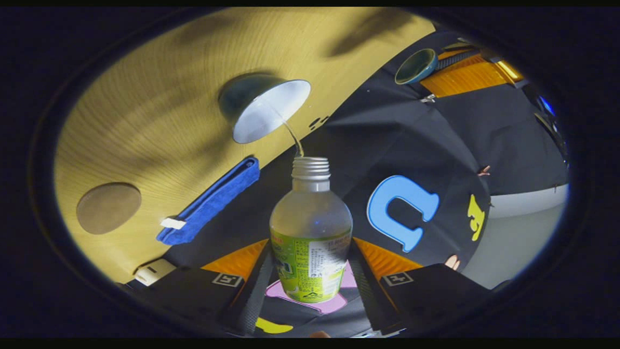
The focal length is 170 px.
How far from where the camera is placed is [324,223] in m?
0.103

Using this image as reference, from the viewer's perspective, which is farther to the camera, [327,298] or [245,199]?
[245,199]

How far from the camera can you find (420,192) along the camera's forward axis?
53.7 cm

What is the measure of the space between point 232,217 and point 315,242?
0.408 m

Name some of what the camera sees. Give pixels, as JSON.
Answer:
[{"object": "tilted water bottle", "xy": [310, 232]}]

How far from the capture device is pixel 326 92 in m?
0.378

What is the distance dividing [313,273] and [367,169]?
1.834ft

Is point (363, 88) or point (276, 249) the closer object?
point (276, 249)

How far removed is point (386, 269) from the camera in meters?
0.076

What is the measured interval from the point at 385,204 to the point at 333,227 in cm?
47.9

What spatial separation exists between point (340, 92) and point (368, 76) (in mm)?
185

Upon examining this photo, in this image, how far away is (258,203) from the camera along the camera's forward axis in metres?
0.463

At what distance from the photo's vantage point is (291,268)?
0.104 meters

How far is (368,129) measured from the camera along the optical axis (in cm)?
65.4

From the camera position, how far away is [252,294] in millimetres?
58

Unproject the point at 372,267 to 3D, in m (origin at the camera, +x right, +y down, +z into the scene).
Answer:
(0.041, 0.067, 0.083)

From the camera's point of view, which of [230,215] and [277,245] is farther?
[230,215]

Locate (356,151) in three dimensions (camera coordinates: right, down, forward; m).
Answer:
(0.193, -0.112, 0.660)
